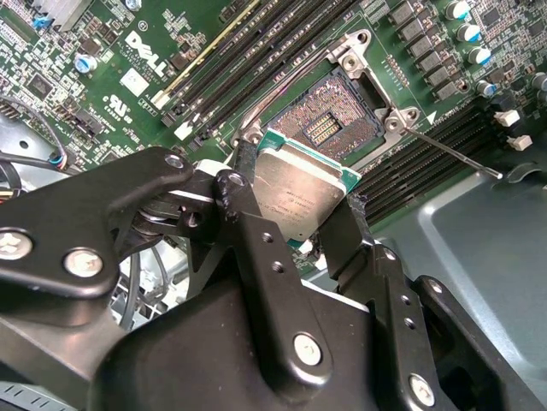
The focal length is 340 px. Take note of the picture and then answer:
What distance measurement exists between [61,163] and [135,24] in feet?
0.31

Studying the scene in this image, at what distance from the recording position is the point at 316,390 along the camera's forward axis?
6.0 cm

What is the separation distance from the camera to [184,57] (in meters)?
0.19

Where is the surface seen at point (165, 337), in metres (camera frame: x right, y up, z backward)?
(-0.019, -0.023, -0.059)

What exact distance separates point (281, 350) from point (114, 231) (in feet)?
0.17

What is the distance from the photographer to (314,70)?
0.19 metres

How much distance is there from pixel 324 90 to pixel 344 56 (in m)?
0.02

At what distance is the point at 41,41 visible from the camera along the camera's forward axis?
187mm

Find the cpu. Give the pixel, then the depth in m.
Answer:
(294, 185), 0.146 m

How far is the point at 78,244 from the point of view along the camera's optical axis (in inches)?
2.53

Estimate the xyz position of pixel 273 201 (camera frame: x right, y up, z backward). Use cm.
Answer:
(0.1, 0.1, -15.0)

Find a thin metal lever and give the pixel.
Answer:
(454,152)

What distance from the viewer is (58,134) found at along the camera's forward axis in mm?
216

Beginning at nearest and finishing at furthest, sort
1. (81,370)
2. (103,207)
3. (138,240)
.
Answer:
(81,370) → (103,207) → (138,240)

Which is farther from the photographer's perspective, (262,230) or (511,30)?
(511,30)

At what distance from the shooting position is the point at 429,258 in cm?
20.8

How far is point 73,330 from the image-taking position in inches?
2.34

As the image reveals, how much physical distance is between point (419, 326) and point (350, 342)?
0.02m

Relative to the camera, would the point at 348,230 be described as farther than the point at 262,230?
Yes
